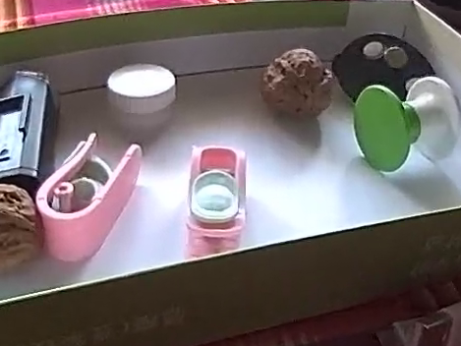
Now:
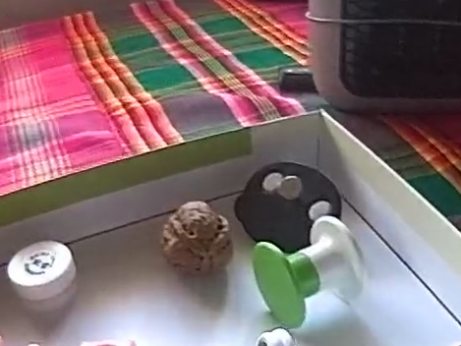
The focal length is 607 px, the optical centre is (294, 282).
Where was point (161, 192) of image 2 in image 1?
[256, 44]
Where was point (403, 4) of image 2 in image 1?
out of view
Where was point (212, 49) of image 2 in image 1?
out of view
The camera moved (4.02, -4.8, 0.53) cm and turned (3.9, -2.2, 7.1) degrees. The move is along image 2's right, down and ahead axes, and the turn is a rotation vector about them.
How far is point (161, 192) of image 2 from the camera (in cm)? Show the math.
Match in image 1: (256, 44)
Lens distortion: too large to triangulate
Depth ≈ 26.3 cm
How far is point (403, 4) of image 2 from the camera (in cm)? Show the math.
Match in image 1: out of view, so can't triangulate
Depth ≈ 29.7 cm
